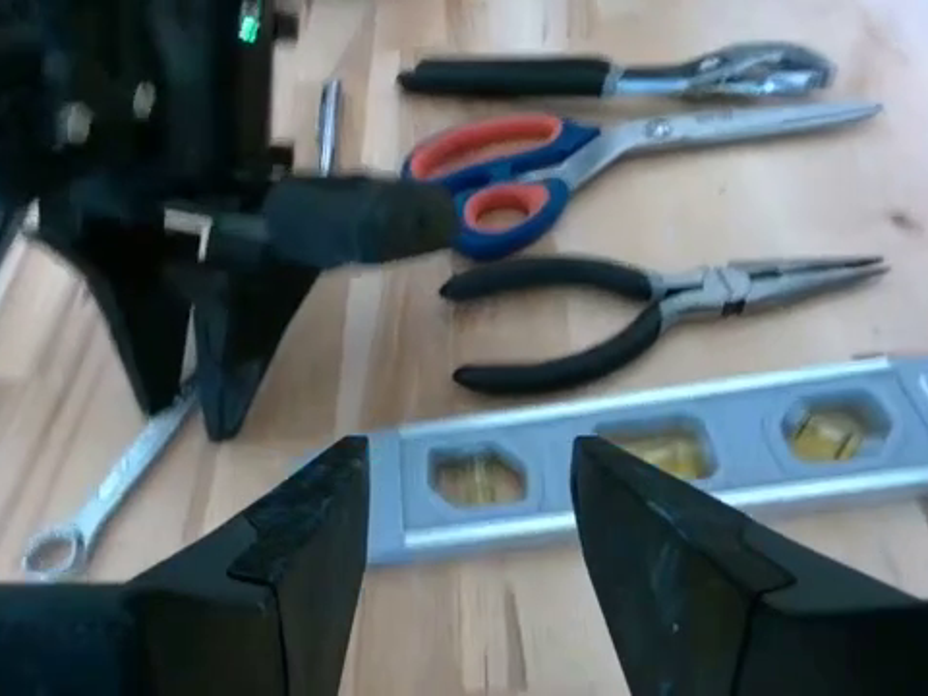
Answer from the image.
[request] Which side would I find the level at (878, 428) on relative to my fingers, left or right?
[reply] Right
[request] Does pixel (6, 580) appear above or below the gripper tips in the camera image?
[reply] Below
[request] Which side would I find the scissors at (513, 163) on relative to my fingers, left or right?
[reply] Right
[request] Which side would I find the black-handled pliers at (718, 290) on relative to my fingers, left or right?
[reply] Right
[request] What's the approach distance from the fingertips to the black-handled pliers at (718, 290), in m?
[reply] Around 0.117 m
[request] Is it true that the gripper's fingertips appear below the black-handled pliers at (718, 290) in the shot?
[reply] Yes
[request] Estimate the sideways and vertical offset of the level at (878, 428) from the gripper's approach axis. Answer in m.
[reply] 0.124 m to the right, 0.029 m down
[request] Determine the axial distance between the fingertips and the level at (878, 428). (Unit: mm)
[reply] Around 65 mm
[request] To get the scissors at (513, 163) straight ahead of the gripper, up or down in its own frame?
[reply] Up
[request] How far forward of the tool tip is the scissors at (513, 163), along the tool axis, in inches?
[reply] Around 7.4 in
